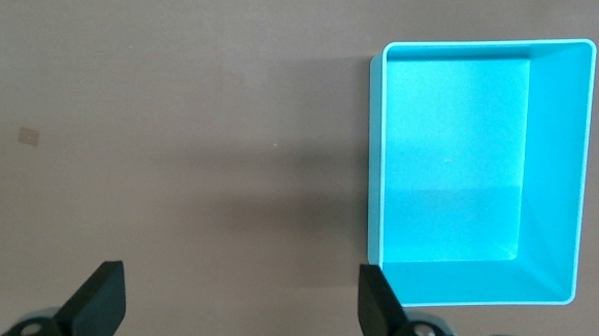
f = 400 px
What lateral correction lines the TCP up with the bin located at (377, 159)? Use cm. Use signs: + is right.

14.8

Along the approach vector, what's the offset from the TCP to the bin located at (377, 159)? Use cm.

33.8

